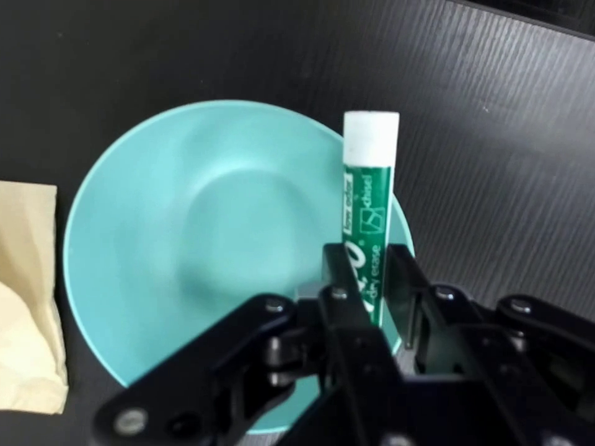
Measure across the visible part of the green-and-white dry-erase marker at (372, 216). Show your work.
True size ≈ 1.7 cm
Endpoints: (343, 214), (390, 218)
Apparent size = sqrt((390 - 343)^2 + (218 - 214)^2) = 47 px
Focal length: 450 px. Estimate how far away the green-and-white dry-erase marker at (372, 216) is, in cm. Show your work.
Depth = focal length * true size / apparent size = 450 * 1.7 / 47 = 16.3 cm
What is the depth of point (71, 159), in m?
0.29
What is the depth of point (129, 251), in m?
0.28
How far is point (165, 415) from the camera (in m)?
0.08
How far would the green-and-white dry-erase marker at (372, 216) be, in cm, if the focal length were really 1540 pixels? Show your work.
Depth = focal length * true size / apparent size = 1540 * 1.7 / 47 = 55.7 cm
